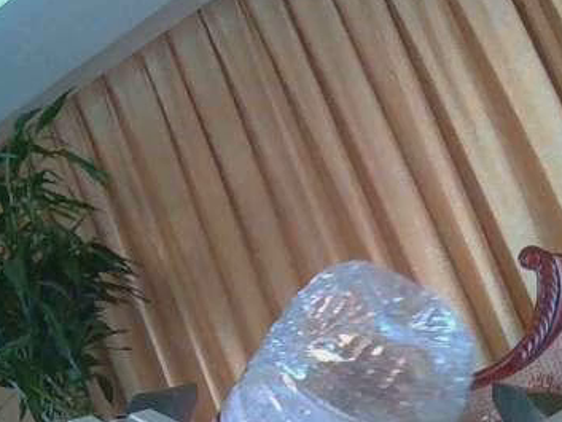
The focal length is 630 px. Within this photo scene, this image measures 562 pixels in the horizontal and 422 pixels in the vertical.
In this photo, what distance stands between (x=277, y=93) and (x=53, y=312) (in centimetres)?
117.1

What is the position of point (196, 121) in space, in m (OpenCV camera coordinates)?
(-0.348, -0.370, 2.651)

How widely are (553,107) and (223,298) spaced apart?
1.46m

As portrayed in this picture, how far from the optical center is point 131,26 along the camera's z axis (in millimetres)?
2471

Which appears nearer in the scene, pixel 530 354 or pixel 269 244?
pixel 530 354

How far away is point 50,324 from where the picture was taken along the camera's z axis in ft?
6.51

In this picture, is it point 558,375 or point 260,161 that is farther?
point 260,161

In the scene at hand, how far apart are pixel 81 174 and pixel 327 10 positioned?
1332 millimetres

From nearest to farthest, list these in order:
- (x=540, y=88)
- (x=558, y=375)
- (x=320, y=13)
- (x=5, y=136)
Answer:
(x=558, y=375) < (x=540, y=88) < (x=320, y=13) < (x=5, y=136)

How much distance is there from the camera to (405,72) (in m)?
2.28

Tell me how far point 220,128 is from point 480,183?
1.07m

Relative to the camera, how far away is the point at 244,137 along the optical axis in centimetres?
255.6

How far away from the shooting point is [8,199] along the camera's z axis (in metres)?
2.25

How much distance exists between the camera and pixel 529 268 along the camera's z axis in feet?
5.28

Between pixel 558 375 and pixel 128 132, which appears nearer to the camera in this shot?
pixel 558 375

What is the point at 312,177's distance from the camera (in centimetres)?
243.0

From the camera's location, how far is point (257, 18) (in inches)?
99.55

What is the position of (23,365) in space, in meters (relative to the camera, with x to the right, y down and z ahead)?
(-0.850, 0.511, 2.067)

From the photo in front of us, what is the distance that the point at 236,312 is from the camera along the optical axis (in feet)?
8.46

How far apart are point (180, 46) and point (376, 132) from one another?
3.082 feet

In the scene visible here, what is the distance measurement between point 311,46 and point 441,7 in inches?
20.00

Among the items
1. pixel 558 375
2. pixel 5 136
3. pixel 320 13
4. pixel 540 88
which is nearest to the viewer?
pixel 558 375

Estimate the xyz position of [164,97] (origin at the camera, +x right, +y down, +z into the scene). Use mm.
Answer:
(-491, -480, 2715)
